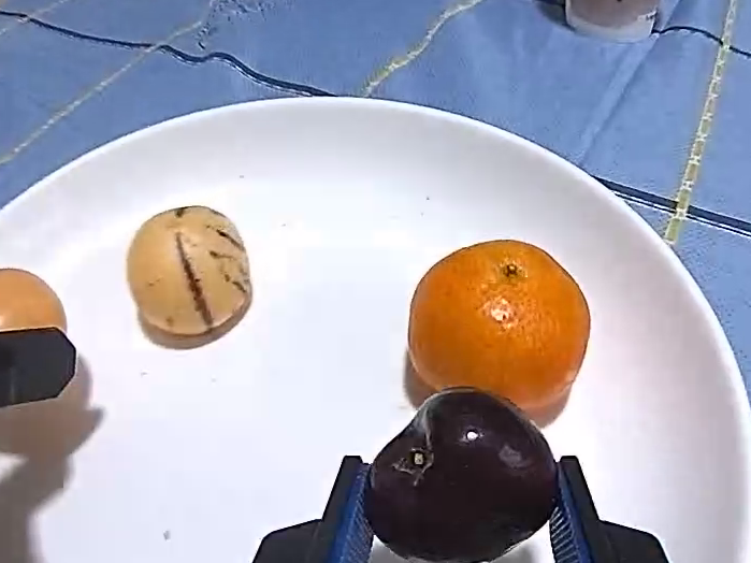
### Which of the dark fruit at (461, 486) or the orange at (497, 311) has the larger y coordinate if y increases downward in the image?
the dark fruit

### In a depth map where nearer surfaces are rendered brighter, which of the orange at (497, 311) or the dark fruit at (461, 486) would appear darker?
the orange

### With a depth crop keeping only points closer than some threshold, which of the orange at (497, 311) or the dark fruit at (461, 486) could be kept while the other is removed?
the dark fruit

### If the image were flipped top to bottom before planning, on which side, right or left, would the orange at (497, 311) appear?
right

